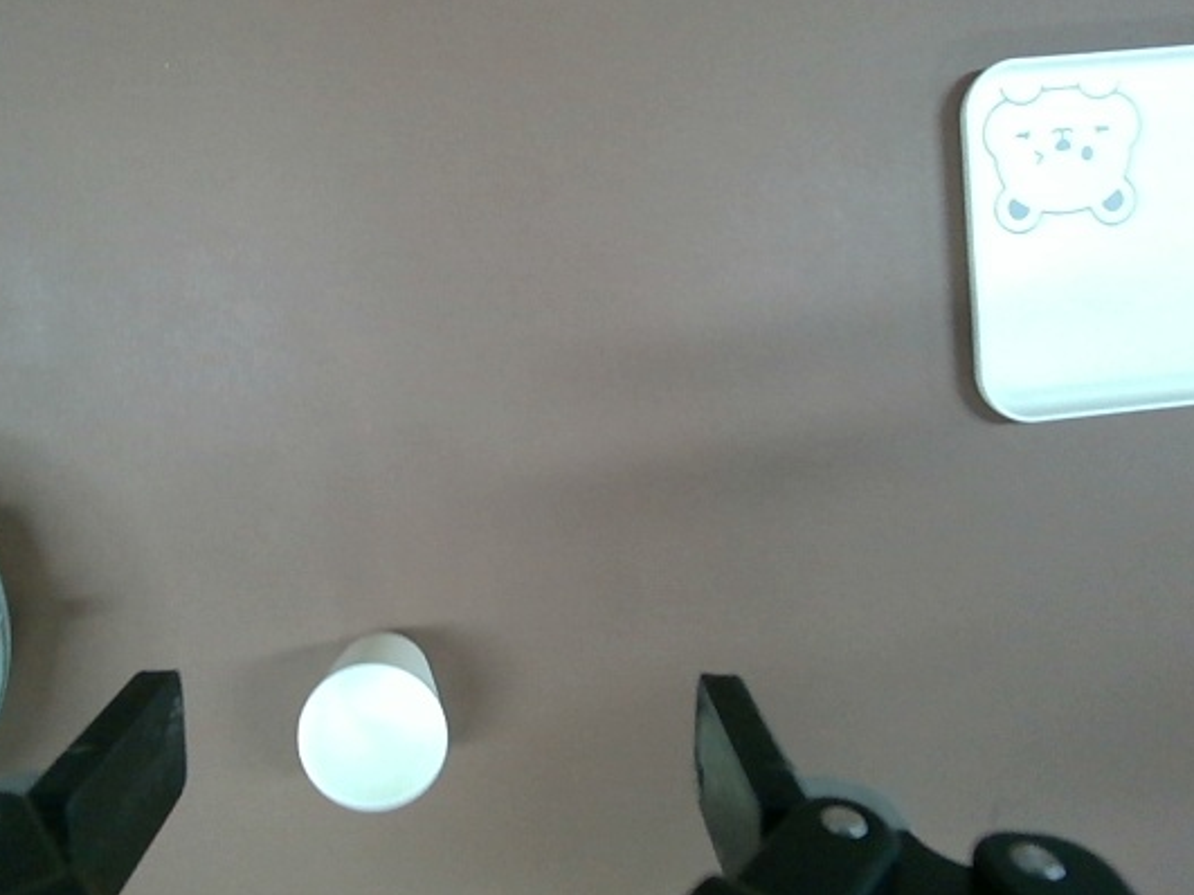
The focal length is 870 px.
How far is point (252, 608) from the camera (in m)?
0.523
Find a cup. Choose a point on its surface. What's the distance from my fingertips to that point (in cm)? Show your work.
Where the fingertips would meet: pixel (440, 721), depth ≈ 16.4 cm
Cup: pixel (369, 725), depth ≈ 44.0 cm
Forward = object depth - fingertip depth = 44.0 - 16.4 = 27.6 cm
Right of the fingertips ≈ -5.3 cm
Down from the fingertips ≈ 10.7 cm
Straight-line distance = sqrt(forward^2 + right^2 + down^2) = sqrt(27.6^2 + (-5.3)^2 + 10.7^2) = 30.1 cm
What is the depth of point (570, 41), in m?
0.515
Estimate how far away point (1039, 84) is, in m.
0.532
